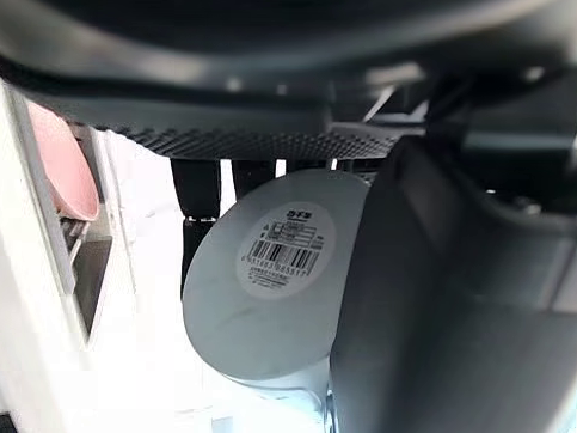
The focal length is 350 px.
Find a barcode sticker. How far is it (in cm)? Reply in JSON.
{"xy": [287, 249], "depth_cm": 9.3}
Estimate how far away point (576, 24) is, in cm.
3.8
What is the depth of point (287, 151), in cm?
8.7
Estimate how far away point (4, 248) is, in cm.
23.4
